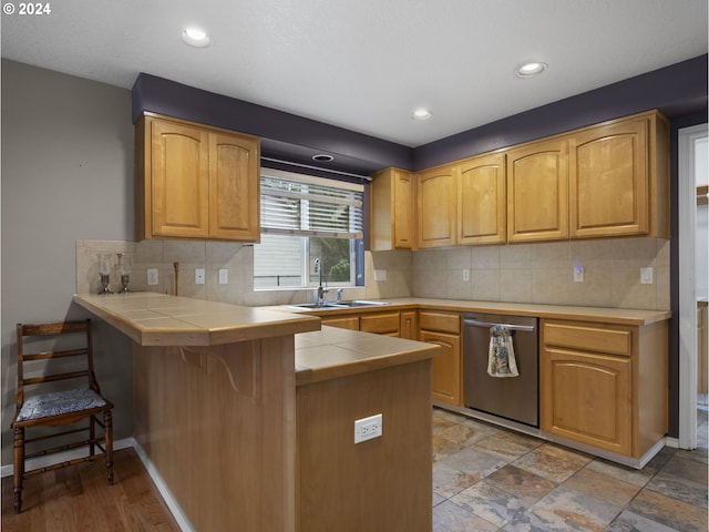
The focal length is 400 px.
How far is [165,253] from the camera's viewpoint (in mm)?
2885

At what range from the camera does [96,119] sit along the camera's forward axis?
2.64 m

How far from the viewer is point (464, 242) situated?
3635mm

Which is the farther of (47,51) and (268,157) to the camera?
(268,157)

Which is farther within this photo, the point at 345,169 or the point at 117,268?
the point at 345,169

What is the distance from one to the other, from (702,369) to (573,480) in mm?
2379

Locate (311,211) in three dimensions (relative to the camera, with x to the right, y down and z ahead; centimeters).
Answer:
(-41, -52, 386)

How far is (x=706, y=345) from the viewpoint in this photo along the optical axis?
3.62m

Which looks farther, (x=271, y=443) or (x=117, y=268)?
(x=117, y=268)

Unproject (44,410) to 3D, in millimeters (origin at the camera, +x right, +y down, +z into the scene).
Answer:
(-1602, 748, 2094)

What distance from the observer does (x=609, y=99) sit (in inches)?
107

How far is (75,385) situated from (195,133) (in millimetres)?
1784

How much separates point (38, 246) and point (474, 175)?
3.24 m

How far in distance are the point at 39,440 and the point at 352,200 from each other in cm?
306

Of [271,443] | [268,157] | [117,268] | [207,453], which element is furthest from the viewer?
[268,157]

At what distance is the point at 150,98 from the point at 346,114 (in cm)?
142

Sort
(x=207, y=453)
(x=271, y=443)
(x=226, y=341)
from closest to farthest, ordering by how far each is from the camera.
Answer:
(x=226, y=341) < (x=271, y=443) < (x=207, y=453)

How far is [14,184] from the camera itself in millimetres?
2367

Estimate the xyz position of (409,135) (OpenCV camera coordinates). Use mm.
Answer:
(513, -1217, 3783)

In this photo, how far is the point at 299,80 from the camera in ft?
8.71

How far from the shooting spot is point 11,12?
195 cm

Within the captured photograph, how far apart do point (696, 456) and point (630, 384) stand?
0.73 meters

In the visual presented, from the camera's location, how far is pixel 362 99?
2.97 meters
